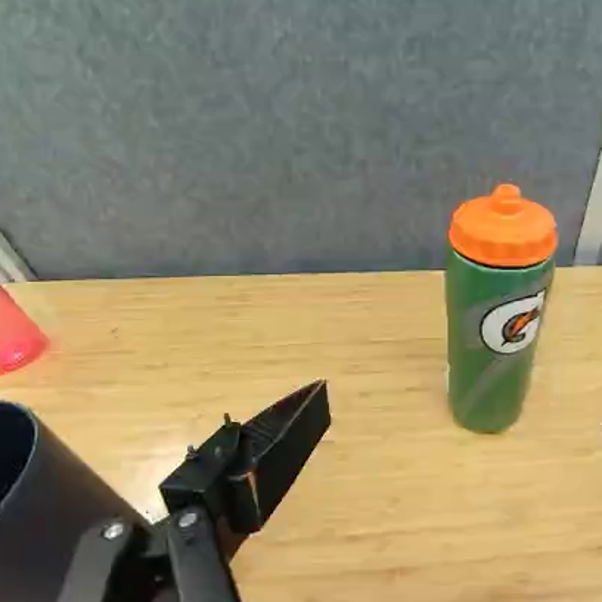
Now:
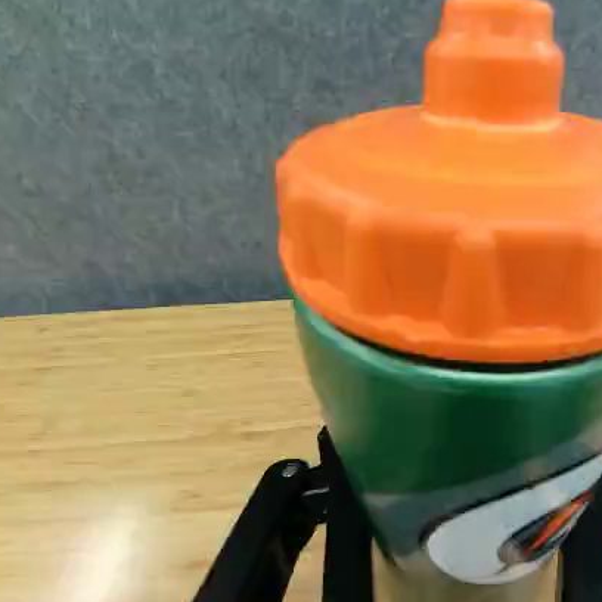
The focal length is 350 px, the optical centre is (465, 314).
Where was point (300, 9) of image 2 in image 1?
[411, 99]
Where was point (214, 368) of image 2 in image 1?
[345, 308]
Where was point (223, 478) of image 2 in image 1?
[366, 361]
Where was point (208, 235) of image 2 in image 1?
[334, 227]
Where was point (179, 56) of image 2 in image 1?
[339, 123]
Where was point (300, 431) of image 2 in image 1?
[403, 342]
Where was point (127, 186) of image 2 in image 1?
[292, 196]
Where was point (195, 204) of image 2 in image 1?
[330, 208]
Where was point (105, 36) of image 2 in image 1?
[298, 110]
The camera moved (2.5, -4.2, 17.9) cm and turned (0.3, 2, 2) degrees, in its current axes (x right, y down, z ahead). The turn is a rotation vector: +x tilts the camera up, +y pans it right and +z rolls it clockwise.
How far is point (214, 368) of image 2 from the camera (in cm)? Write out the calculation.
Match in image 1: (345, 308)
Lens distortion: small
Corrected for the turn = (345, 308) rotated by (-0.3, -2, -2) degrees = (331, 314)
Disparity in x = 331 − 214 = 117 px
Pixels from centre = 331 − 465 = -134 px
Depth = (focal length × move right − pixels from centre × move ahead) ÷ disparity = (350 × 2.5 − (-134) × 17.9) ÷ 117 = (875 − (-2398.6)) ÷ 117 = 3273.6 ÷ 117 = 28.0 cm
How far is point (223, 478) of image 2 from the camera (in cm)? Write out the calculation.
Match in image 1: (366, 361)
Lens distortion: small
Corrected for the turn = (366, 361) rotated by (-0.3, -2, -2) degrees = (354, 367)
Disparity in x = 354 − 223 = 131 px
Pixels from centre = 354 − 465 = -111 px
Depth = (focal length × move right − pixels from centre × move ahead) ÷ disparity = (350 × 2.5 − (-111) × 17.9) ÷ 131 = (875 − (-1986.9)) ÷ 131 = 2861.9 ÷ 131 = 21.8 cm
